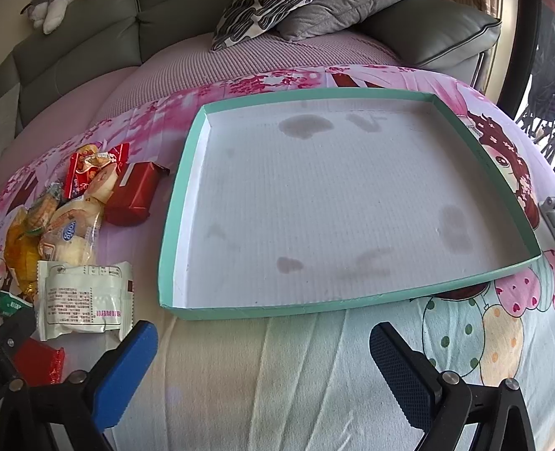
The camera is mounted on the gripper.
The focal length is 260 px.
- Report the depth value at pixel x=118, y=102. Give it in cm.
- 42.5 centimeters.
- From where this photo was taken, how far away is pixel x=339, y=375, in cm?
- 12.6 centimeters.
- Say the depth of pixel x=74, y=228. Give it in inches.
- 6.3 inches.
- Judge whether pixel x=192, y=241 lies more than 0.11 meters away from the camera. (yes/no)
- Yes.
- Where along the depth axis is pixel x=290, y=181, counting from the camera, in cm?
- 21.3 centimeters.
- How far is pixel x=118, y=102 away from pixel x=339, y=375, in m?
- 0.596 meters.
